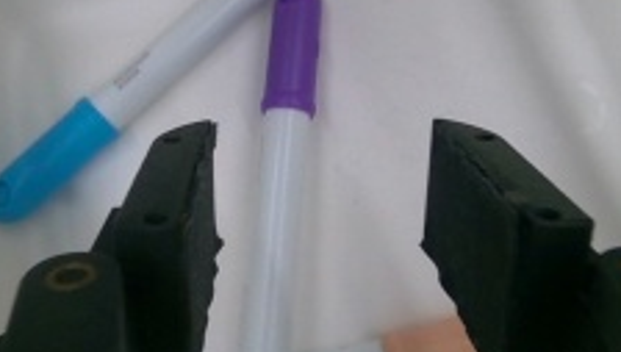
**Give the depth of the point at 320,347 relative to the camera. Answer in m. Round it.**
Roughly 0.20 m.

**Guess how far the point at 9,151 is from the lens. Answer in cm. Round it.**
Roughly 19 cm.

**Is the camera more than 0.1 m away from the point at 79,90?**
yep

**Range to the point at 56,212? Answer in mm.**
I'd say 194 mm.

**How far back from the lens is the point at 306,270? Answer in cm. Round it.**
Maybe 20 cm.

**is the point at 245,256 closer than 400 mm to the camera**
yep

